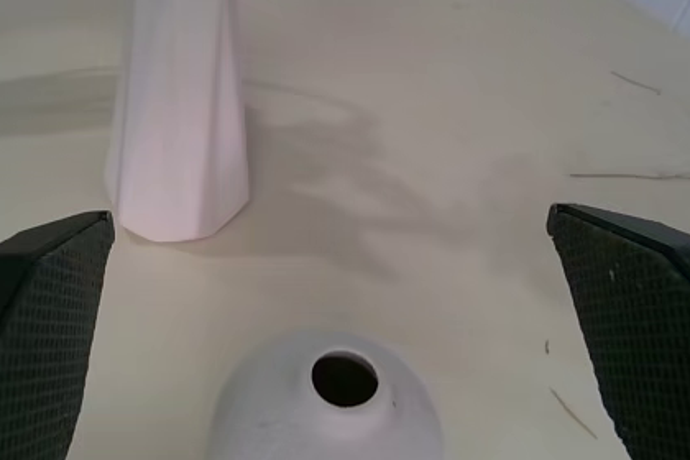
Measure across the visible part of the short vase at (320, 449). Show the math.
Physical size: about 6.5 cm
Edge pixels: (207, 449), (442, 449)
Size in the image = 442 - 207 = 235 px
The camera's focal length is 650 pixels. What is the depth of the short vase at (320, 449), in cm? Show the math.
Depth = focal length * physical size / size in the image = 650 * 6.5 / 235 = 18.0 cm
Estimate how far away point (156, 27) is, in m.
0.275
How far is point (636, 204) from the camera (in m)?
0.417
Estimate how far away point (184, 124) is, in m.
0.300
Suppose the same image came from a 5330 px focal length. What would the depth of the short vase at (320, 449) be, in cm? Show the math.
Depth = focal length * physical size / size in the image = 5330 * 6.5 / 235 = 147.4 cm
